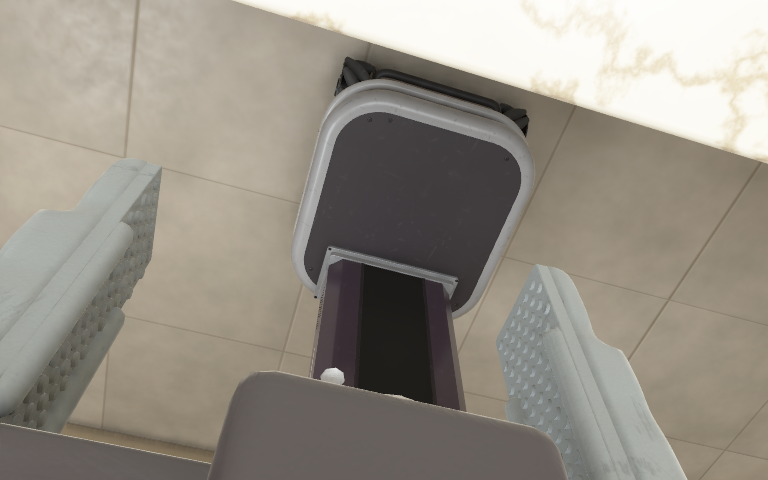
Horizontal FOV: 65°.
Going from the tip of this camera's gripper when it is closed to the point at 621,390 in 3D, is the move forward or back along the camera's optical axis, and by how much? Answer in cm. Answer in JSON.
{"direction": "back", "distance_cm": 3.7}

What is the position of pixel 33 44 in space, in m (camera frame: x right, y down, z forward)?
(-0.701, -0.391, 1.217)

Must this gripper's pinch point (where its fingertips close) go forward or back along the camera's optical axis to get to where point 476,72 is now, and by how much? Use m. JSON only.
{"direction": "forward", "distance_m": 0.188}

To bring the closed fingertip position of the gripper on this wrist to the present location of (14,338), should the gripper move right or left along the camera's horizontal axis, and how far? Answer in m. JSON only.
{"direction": "left", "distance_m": 0.044}

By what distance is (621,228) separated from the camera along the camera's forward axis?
1.433 meters

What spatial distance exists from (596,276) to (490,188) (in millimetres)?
549

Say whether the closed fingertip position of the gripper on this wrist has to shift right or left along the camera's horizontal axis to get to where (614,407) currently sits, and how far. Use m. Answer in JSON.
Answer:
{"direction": "right", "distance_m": 0.054}

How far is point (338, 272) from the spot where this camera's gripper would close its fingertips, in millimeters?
975

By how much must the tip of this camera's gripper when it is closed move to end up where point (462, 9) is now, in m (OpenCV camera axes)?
(0.053, -0.129, 0.168)

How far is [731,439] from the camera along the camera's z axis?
180.4cm

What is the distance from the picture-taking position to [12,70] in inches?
48.98

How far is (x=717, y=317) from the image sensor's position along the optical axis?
1569mm

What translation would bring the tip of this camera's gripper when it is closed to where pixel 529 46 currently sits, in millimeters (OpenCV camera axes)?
(91, -112, 178)

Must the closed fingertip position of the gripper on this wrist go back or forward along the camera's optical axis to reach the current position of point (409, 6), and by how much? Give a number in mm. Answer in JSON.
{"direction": "forward", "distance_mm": 167}

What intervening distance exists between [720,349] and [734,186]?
49.4cm

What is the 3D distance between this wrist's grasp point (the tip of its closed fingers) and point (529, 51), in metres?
0.229

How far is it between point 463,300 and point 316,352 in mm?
391

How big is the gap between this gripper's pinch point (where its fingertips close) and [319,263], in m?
1.040

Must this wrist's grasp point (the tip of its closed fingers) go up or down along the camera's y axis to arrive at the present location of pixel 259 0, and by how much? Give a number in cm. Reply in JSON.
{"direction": "up", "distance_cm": 13.3}

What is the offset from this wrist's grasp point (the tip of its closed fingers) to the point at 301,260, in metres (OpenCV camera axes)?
(-0.151, 0.035, 1.031)
